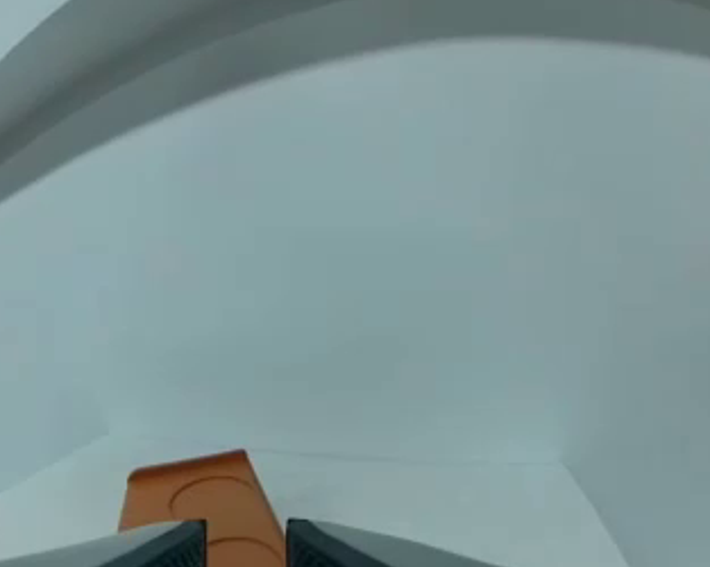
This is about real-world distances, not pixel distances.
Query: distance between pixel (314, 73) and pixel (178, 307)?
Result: Around 0.382 meters
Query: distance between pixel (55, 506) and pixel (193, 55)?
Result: Around 0.690 meters
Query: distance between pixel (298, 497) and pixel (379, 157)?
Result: Around 0.423 meters
